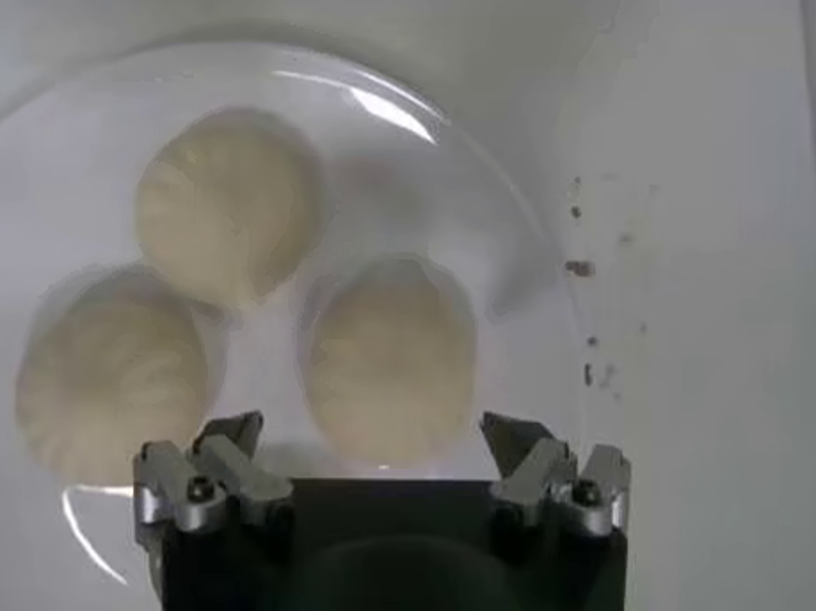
The estimated width of the baozi is 7.8 centimeters.
